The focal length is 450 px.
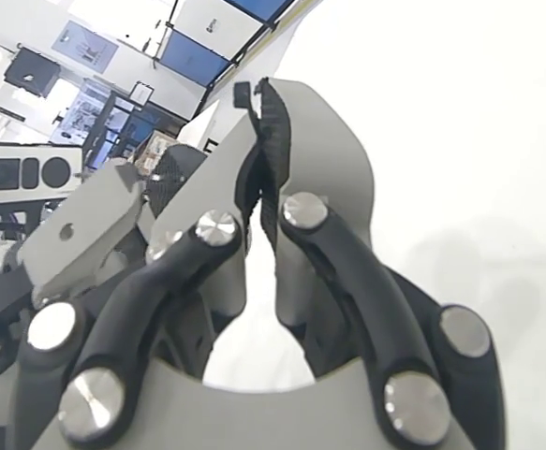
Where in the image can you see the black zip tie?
[243, 95]

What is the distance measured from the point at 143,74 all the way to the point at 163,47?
464mm

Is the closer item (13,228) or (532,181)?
(532,181)

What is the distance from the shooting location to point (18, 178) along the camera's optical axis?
0.740 feet

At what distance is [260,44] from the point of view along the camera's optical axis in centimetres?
413.5

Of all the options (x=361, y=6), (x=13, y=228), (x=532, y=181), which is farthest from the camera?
(x=361, y=6)

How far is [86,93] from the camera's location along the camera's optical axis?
5107 mm

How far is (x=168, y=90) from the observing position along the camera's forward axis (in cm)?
543.5

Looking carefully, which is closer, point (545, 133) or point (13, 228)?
point (545, 133)

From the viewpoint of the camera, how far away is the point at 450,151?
248 millimetres

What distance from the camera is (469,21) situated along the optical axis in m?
0.267

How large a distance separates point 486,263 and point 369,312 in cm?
15.0

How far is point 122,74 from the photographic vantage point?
524.0cm

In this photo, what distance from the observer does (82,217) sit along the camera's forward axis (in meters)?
0.154

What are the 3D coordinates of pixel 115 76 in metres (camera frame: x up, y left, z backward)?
(1.974, 2.042, -5.219)

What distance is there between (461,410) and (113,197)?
0.122 m

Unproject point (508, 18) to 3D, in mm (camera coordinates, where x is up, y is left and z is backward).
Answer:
(127, -146, -236)

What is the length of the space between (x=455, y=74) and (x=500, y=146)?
76 mm
